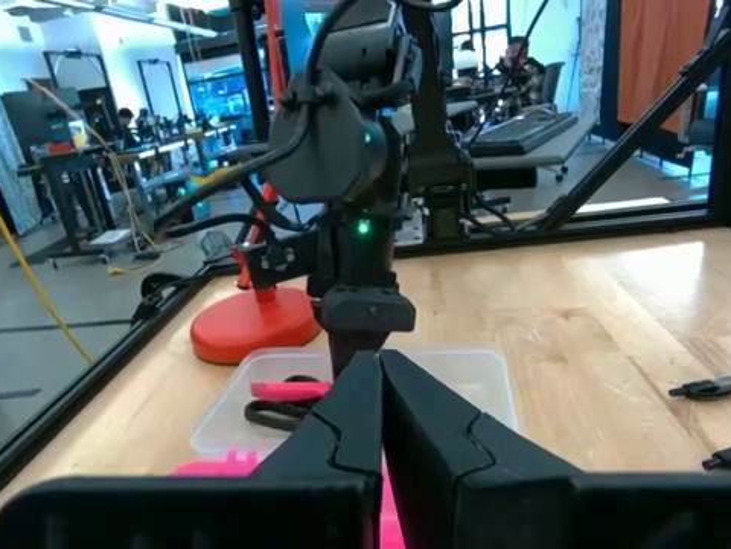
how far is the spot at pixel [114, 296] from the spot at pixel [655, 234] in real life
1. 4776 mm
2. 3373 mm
2

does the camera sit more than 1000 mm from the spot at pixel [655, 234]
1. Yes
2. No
2

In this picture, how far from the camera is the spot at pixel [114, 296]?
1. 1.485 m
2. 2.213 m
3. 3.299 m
3

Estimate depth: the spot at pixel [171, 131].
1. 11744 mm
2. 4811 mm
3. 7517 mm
2

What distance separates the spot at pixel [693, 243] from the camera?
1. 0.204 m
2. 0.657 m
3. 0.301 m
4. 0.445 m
2

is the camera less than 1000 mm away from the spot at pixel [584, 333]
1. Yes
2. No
1

